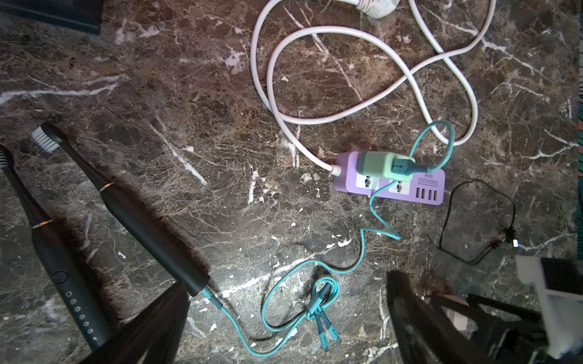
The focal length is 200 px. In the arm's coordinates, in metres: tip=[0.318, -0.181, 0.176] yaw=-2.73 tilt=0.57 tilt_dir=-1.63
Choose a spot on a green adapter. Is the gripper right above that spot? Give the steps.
Green adapter: pixel (378, 165)
Where the gripper would land: (249, 225)
Offset right in the image ~ 0.129 m
Offset up in the image ~ 0.065 m
Image right, in the arm's axes = (cos(yaw), sin(yaw)) = (cos(-2.73), sin(-2.73)) = (-0.916, -0.400)
Image up, in the arm's axes = (-sin(yaw), cos(yaw)) = (0.400, -0.916)
Move = offset right * image right + offset up * image up = 0.129 * (-0.916, -0.400) + 0.065 * (0.400, -0.916) = (-0.092, -0.111) m
Target = tip + move = (0.318, -0.181) + (-0.092, -0.111) = (0.226, -0.292) m
Length of the move = sqrt((-0.092)**2 + (-0.111)**2) = 0.144 m
Lined up (within 0.02 m)? 0.144 >= 0.02, so no
